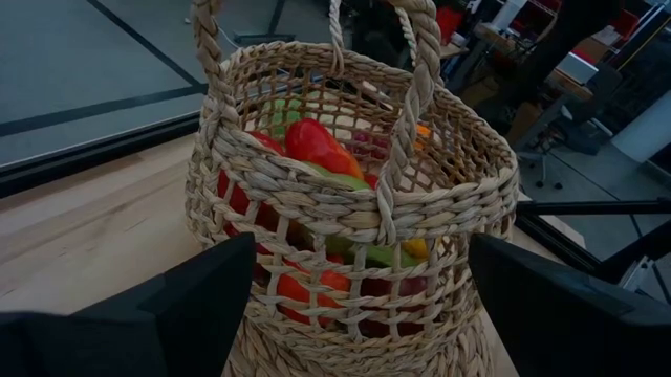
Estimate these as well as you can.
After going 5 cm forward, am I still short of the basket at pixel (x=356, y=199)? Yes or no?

Yes

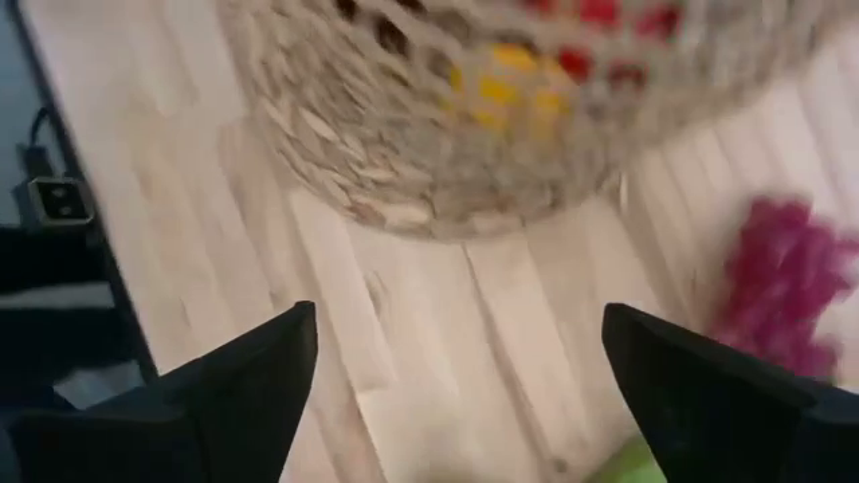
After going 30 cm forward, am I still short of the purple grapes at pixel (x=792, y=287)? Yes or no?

No

